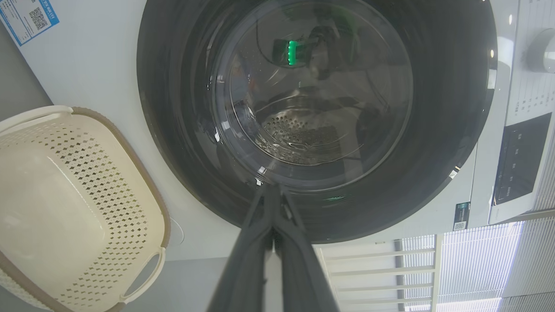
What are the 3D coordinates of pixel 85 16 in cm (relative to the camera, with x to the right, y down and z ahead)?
(-28.4, -20.7, 33.2)

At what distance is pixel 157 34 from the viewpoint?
30.1 centimetres

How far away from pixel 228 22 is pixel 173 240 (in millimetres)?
471

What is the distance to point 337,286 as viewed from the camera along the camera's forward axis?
73.03 inches

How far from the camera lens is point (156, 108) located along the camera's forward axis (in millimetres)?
345

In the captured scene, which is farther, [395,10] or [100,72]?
[100,72]

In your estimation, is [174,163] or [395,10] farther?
[174,163]

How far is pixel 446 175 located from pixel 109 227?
636 mm

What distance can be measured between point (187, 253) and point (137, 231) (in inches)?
5.24

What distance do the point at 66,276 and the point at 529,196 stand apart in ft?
2.761

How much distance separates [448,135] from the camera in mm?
306

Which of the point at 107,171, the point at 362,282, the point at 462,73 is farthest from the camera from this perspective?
the point at 362,282

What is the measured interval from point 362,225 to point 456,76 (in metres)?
0.257

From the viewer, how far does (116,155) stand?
0.416 metres

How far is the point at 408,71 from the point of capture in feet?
0.999

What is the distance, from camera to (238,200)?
0.404 meters

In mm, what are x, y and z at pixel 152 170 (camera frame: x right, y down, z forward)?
(-242, 30, 442)

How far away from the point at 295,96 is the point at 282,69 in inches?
1.71

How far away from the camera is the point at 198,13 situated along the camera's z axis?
0.956ft

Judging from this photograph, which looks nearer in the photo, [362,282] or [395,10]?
[395,10]

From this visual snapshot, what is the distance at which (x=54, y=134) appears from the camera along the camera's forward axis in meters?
0.378

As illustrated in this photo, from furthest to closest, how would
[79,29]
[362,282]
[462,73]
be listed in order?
[362,282] → [79,29] → [462,73]

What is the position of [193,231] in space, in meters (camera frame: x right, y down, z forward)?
(-0.185, 0.170, 0.502)
